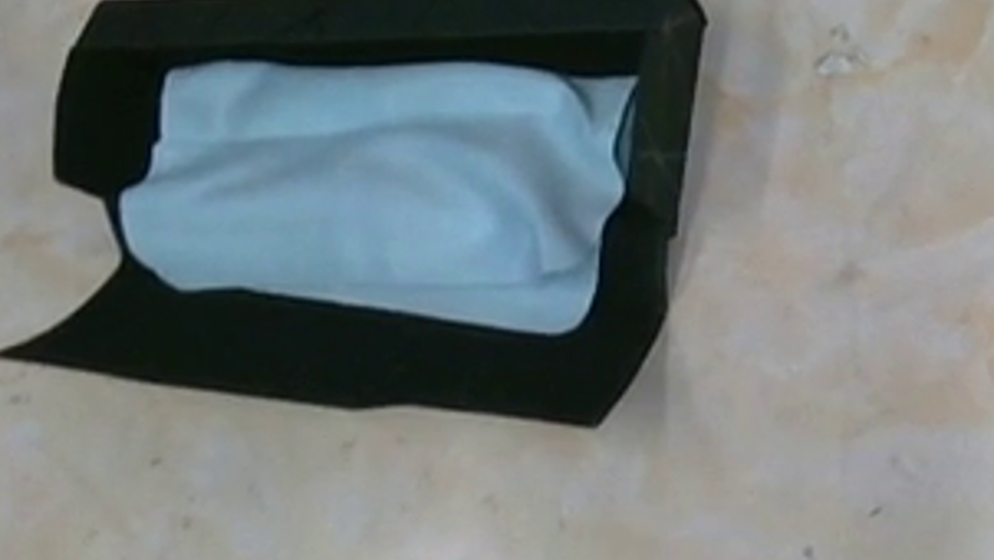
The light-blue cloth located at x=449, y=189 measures 59 millimetres across.
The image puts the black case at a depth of 315 millimetres.
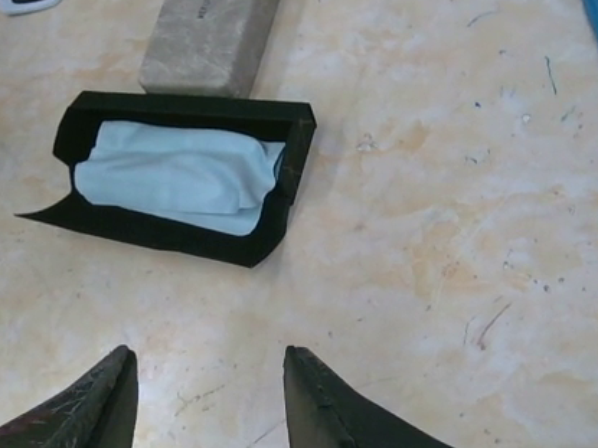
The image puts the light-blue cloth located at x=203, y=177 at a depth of 337 millimetres.
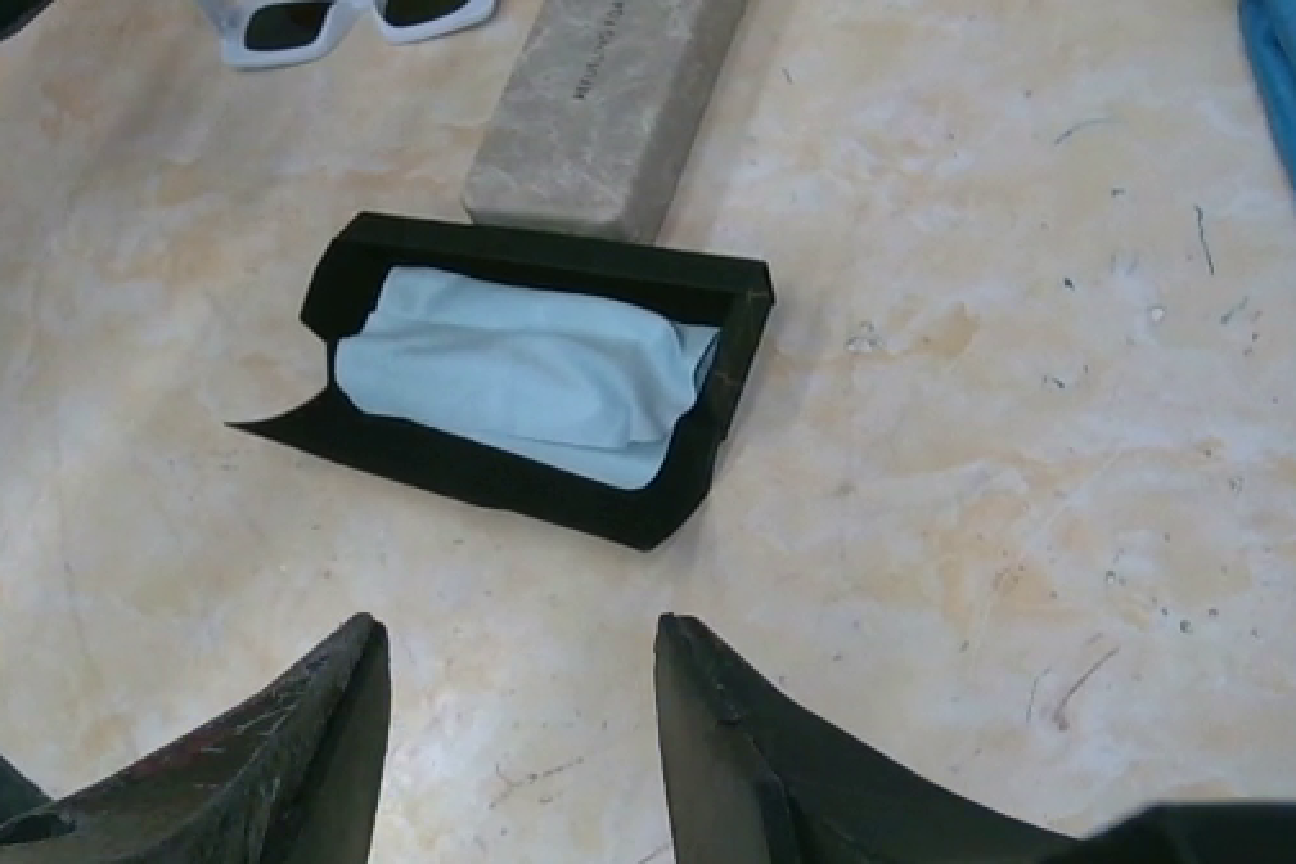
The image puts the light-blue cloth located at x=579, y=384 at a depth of 334 millimetres.
